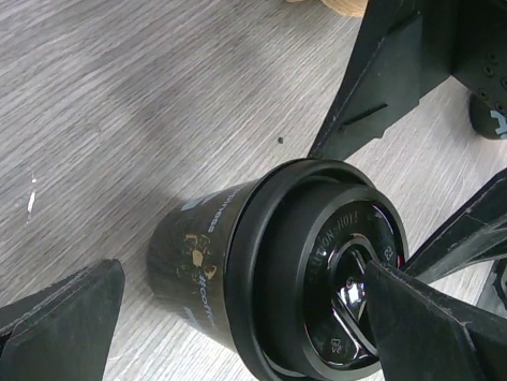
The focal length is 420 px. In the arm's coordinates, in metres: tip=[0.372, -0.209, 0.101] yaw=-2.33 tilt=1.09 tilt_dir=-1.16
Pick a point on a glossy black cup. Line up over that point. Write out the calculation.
Glossy black cup: at (256, 262)
Going straight down, the gripper lands at: (242, 268)
Offset right in the picture ≈ -0.004 m
Offset up in the picture ≈ 0.003 m
Picture right, in the arm's axes = (cos(yaw), sin(yaw)) = (cos(-2.33), sin(-2.33)) = (-0.688, -0.725)
Picture up, in the arm's axes = (-sin(yaw), cos(yaw)) = (0.725, -0.688)
Move = offset right × picture right + offset up × picture up = -0.004 × (-0.688, -0.725) + 0.003 × (0.725, -0.688) = (0.005, 0.001) m
Target = tip + move = (0.372, -0.209) + (0.005, 0.001) = (0.377, -0.208) m
Length of the move = √(0.005² + 0.001²) = 0.005 m
Lined up before moving (within 0.02 m)? 0.005 < 0.02, so yes
